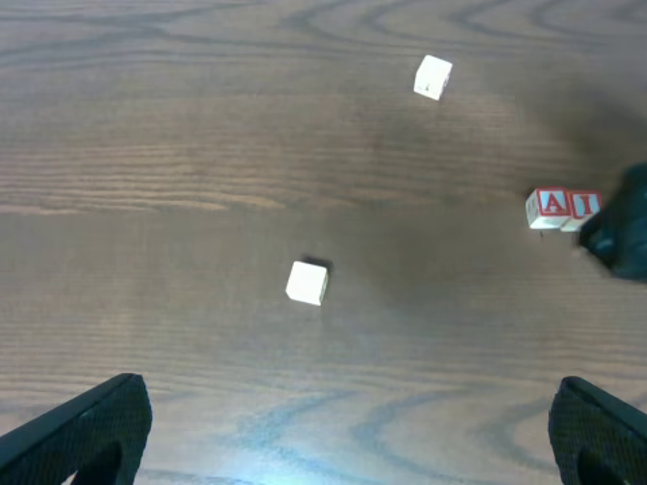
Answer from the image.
Measure how far the numbered block near (x=587, y=204) is from the gripper's fingertips.
Answer:
396mm
Measure how far the cube near (x=547, y=206) is from the gripper's fingertips.
Answer:
376mm
Measure how far the pale block near (x=307, y=278) is from the gripper's fingertips.
Answer:
304mm
